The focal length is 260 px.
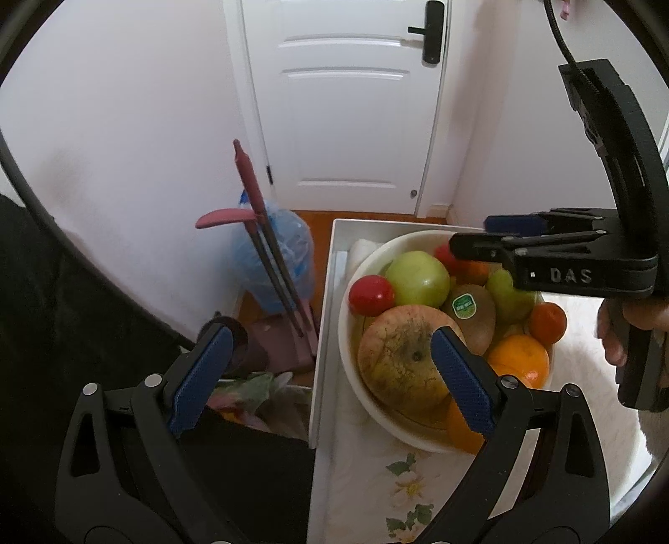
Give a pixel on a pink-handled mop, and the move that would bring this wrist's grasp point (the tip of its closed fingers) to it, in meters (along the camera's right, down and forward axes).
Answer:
(255,209), offset (-0.113, -0.103, 0.232)

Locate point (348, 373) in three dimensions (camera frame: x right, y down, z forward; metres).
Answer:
(0.010, 0.076, 0.155)

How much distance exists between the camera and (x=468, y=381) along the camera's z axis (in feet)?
0.242

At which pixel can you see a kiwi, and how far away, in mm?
(473,314), 169 mm

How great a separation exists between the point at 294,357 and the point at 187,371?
858 millimetres

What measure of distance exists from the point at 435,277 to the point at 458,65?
0.982 meters

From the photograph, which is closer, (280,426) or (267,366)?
(280,426)

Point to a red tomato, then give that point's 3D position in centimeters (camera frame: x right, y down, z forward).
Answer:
[370, 295], at (2.6, 2.7, 17.3)

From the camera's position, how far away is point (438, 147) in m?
1.002

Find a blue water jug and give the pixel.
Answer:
[295, 245]

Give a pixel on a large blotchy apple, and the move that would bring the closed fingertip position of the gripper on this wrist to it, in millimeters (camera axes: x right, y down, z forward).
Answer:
(402, 360), offset (39, 25, 4)

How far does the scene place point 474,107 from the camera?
32.25 inches

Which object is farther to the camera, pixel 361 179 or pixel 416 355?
pixel 361 179

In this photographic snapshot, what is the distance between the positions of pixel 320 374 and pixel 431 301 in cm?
9.5

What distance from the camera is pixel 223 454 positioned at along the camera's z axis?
0.236 m

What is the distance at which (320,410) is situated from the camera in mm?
160

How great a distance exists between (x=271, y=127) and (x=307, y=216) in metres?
0.520

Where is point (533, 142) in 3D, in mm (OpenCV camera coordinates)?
(585, -333, 527)

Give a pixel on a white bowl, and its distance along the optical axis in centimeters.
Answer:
[347, 318], 18.1 centimeters

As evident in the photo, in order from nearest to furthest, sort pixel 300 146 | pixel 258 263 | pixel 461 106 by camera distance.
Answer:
pixel 258 263, pixel 461 106, pixel 300 146

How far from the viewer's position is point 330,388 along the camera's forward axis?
177 millimetres

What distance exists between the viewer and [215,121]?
0.739m

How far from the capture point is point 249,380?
0.584m
